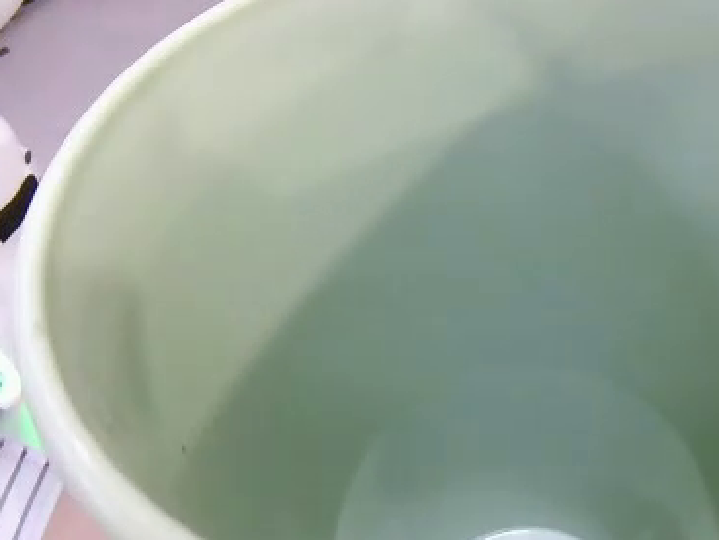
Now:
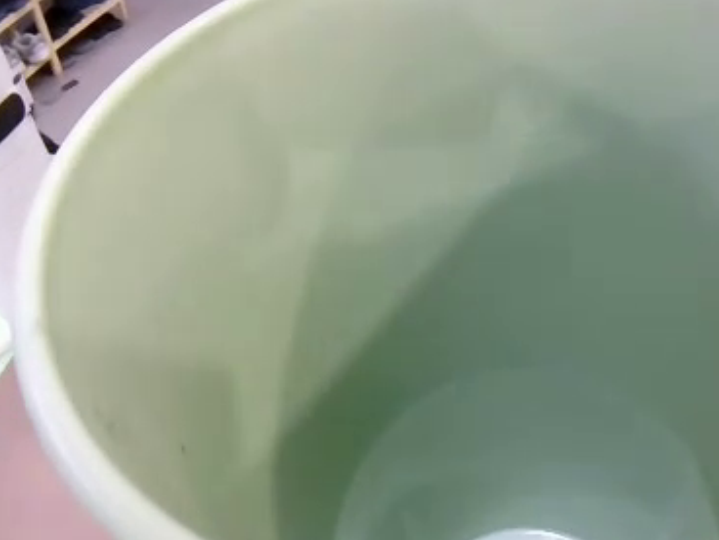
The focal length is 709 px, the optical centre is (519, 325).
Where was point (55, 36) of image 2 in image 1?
out of view
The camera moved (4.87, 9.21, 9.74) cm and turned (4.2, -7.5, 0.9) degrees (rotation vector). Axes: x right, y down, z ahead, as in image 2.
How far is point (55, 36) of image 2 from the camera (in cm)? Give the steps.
Match in image 1: out of view, so can't triangulate
Estimated depth ≈ 232.8 cm
